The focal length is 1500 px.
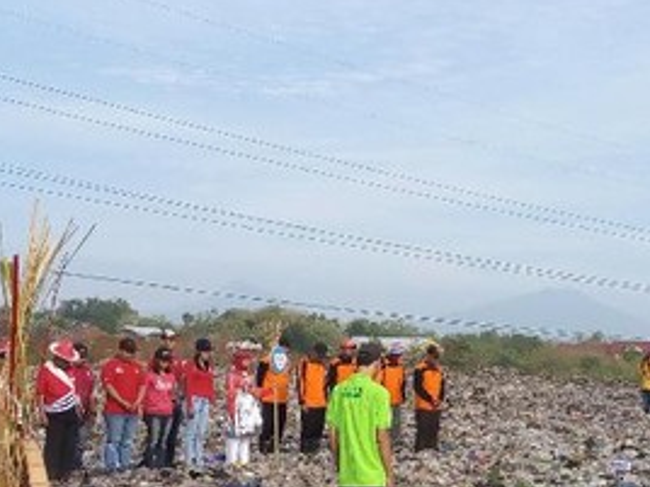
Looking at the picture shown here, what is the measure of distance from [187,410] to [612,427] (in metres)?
8.86

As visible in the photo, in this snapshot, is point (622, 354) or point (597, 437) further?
point (622, 354)

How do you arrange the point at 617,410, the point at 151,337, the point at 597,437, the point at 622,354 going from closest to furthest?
the point at 597,437 → the point at 617,410 → the point at 151,337 → the point at 622,354

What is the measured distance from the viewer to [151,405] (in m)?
16.2

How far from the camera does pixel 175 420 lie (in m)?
16.7

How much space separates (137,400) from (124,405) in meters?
0.16

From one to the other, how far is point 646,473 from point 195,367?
5111 mm

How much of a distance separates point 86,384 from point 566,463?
5.60 m

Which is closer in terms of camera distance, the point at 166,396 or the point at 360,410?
the point at 360,410

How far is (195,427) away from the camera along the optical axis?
16948 millimetres

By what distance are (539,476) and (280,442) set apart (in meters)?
4.45

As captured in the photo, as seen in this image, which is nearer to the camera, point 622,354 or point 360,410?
point 360,410

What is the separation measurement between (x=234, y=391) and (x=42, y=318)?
12.8 metres

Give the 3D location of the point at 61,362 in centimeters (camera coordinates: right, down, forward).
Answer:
(-263, 119, 1533)

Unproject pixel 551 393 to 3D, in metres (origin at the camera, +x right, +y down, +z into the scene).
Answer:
(4.84, 3.20, 31.87)

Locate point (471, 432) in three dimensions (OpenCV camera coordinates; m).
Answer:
(2.16, 2.77, 22.01)

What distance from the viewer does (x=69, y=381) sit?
14.5 meters

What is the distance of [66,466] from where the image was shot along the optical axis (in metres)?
14.9

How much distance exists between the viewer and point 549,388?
33397 millimetres

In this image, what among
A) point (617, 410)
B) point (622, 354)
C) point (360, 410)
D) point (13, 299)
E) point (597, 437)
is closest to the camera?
point (13, 299)

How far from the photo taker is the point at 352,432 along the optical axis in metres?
8.90

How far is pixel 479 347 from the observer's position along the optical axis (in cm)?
4342

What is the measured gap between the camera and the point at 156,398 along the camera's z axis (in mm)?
16237
